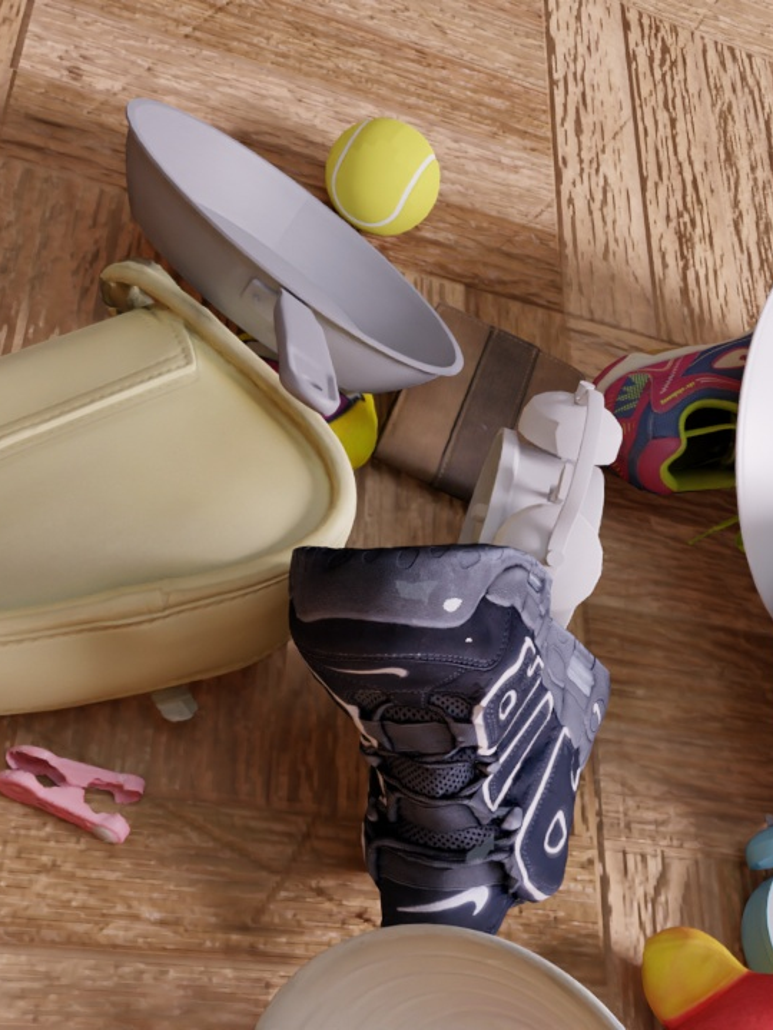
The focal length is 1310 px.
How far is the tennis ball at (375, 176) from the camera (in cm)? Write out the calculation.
Edge pixels: (382, 117), (382, 236)
Physical span parallel to the image plane ~ 6.8 cm
Apparent span = 236 - 117 = 119 px
Distance = focal length * physical span / apparent span = 1310 * 6.8 / 119 = 74.9 cm
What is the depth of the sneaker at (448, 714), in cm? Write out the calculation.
Edge pixels: (448, 544), (448, 925)
Physical span parallel to the image plane ~ 14.8 cm
Apparent span = 925 - 544 = 381 px
Distance = focal length * physical span / apparent span = 1310 * 14.8 / 381 = 50.9 cm
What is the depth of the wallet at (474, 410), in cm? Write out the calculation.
Edge pixels: (513, 333), (440, 490)
Physical span parallel to the image plane ~ 9.5 cm
Apparent span = sqrt((513 - 440)**2 + (490 - 333)**2) = 173 px
Distance = focal length * physical span / apparent span = 1310 * 9.5 / 173 = 71.9 cm
